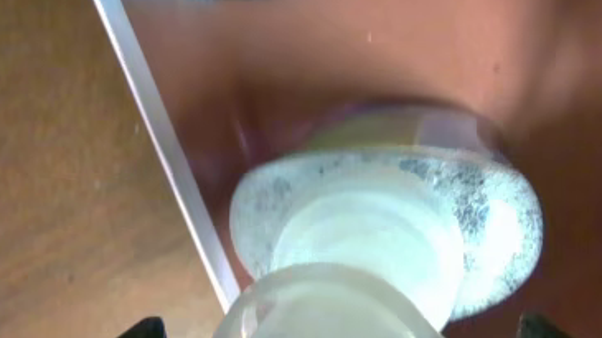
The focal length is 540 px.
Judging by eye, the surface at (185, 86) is eighteen centimetres from the camera.
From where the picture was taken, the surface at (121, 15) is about fifteen centimetres away.
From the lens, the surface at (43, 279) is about twenty-nine centimetres away.
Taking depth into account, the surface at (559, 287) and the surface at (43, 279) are twenty-five centimetres apart.
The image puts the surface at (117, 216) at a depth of twenty-seven centimetres.
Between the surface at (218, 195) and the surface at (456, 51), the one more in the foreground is the surface at (218, 195).
